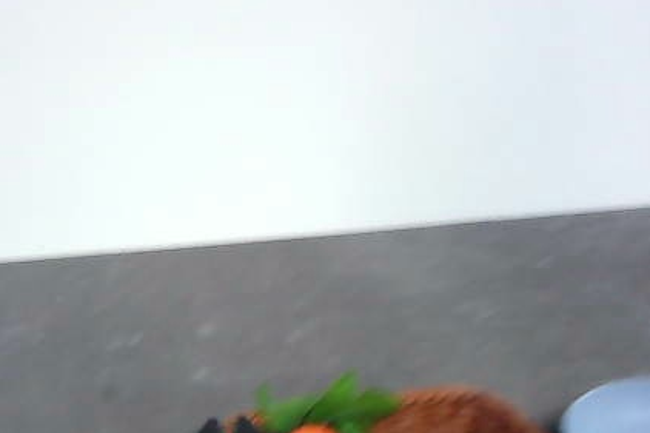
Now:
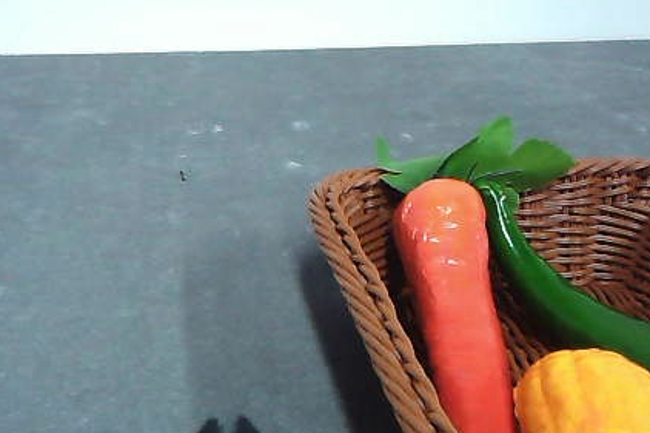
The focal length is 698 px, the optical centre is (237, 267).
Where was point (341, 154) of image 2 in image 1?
[240, 361]
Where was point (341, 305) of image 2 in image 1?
out of view
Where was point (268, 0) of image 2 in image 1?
[175, 208]
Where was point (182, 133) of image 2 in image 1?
[106, 346]
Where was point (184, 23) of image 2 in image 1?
[103, 230]
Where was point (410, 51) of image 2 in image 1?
[297, 243]
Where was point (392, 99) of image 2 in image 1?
[282, 297]
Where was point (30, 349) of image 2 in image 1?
out of view
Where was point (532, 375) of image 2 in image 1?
out of view
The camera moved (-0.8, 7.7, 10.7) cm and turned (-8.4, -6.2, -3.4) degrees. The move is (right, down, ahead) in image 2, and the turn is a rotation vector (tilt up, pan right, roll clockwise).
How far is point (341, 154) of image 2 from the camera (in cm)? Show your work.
Same point in image 1: (240, 361)
Lens distortion: small
Without the rotation = (240, 361) rotated by (8.4, 6.2, 3.4) degrees = (313, 261)
Shift in y = 261 − 154 = 107 px
Pixels from centre = 261 − 267 = -6 px
Depth = (focal length × move down − pixels from centre × move ahead) ÷ shift = (698 × 7.7 − (-6) × 10.7) ÷ 107 = (5374.6 − (-64.2)) ÷ 107 = 5438.8 ÷ 107 = 50.8 cm
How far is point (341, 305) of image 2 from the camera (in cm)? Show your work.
Same point in image 1: out of view, so can't triangulate
Depth by eye ≈ 35.5 cm
